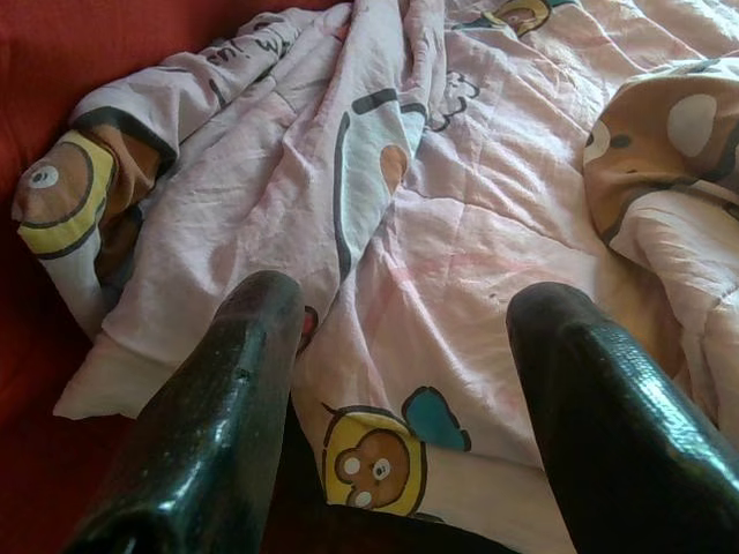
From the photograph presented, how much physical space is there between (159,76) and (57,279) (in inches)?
4.93

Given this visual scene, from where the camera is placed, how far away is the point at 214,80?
28.4 centimetres

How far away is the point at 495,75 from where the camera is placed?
45.0 cm

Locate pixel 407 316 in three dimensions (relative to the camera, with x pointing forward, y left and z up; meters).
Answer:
(0.288, -0.024, -0.026)

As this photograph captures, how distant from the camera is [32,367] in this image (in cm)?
24.0

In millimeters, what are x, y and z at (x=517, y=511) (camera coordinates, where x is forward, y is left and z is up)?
(286, -93, -146)

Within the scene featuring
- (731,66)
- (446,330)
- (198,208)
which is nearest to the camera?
(198,208)

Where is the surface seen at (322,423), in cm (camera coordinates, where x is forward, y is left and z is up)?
(28.5, 2.8, -9.0)

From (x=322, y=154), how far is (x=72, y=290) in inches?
6.07

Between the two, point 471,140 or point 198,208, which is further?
point 471,140

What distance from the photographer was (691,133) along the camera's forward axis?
0.314 m

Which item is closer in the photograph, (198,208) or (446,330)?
(198,208)

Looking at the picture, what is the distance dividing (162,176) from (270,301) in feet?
0.712

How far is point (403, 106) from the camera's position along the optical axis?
35.0 centimetres

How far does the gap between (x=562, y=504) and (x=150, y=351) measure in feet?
0.710

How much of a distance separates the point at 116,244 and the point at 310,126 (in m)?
0.133

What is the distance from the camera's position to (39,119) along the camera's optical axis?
0.684ft

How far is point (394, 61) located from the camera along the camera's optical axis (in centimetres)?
36.5

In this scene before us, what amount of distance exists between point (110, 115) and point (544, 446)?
9.67 inches

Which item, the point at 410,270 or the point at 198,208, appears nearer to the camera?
the point at 198,208

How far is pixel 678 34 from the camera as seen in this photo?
0.544 metres

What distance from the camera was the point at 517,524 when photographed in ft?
0.938

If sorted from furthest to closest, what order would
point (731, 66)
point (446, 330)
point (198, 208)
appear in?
point (731, 66) > point (446, 330) > point (198, 208)
